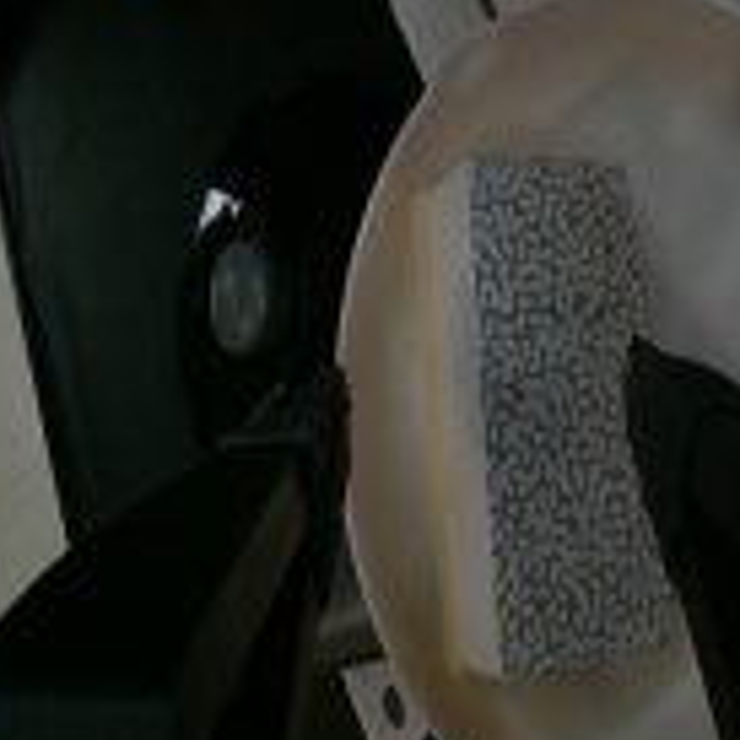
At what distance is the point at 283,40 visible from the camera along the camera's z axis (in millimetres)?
289

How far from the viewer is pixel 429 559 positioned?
0.180 metres

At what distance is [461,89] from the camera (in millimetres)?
176

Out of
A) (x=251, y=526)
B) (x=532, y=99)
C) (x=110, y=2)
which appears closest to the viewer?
(x=251, y=526)

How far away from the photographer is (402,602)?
0.176 meters

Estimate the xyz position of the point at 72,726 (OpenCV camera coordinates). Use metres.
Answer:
(-0.025, 0.022, 0.075)

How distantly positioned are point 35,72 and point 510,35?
307mm

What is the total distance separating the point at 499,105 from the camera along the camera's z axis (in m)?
0.177

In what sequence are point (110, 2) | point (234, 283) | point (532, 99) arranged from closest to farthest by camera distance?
1. point (532, 99)
2. point (234, 283)
3. point (110, 2)

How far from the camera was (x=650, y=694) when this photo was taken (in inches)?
6.40

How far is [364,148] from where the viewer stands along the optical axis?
0.259 m

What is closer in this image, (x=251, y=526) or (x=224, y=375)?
(x=251, y=526)

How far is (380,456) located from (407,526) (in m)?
0.013

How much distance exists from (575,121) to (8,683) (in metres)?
0.134

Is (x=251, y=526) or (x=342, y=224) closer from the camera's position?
(x=251, y=526)

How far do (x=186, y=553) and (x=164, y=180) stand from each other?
0.255 meters

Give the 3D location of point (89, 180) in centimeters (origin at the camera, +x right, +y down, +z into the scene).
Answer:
(-11.8, -6.0, 36.7)

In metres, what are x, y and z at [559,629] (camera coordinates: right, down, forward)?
(0.036, 0.037, 0.161)

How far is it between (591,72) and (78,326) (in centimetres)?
26.2

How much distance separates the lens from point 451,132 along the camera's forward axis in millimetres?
181

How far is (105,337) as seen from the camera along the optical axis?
352 millimetres

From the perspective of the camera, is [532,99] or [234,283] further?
[234,283]

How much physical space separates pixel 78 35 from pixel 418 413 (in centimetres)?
26.7
